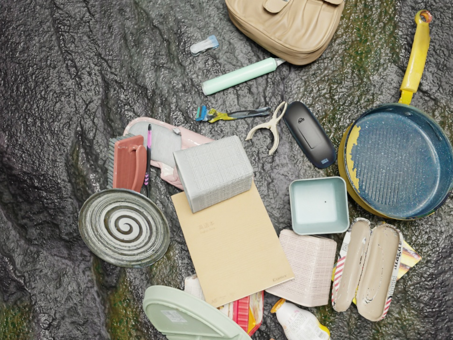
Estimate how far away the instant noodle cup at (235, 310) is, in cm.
77.6
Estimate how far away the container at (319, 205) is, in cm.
74.5
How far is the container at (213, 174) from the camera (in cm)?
73.4
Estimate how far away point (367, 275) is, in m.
0.675
